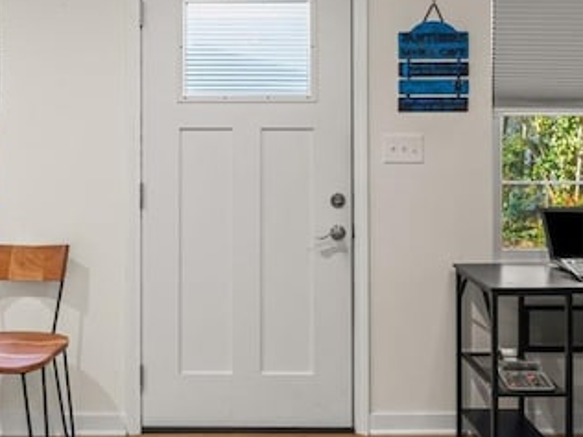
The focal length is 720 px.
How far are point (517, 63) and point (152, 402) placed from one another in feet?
7.06

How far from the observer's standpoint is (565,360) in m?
2.94

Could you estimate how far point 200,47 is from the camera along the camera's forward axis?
305 cm

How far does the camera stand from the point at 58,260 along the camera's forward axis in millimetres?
2968

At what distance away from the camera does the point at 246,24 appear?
3.06 metres

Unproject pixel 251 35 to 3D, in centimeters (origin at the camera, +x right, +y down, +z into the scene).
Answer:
(-17, -80, 306)

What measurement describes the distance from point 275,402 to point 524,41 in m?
1.90

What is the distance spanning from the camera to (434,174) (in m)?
3.12

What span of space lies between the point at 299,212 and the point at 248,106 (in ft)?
1.69

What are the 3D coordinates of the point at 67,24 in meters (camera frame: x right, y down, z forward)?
(-0.97, -0.84, 2.99)

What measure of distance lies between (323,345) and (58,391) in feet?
3.79

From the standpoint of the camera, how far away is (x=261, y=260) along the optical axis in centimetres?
313

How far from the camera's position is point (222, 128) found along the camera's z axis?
3070 millimetres

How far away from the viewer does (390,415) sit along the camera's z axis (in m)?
3.18

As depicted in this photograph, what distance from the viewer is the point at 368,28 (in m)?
3.04

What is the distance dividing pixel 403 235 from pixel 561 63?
1.00 m

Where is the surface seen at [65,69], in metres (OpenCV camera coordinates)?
(-0.98, -0.65, 3.01)

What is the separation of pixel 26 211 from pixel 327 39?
1.50 meters
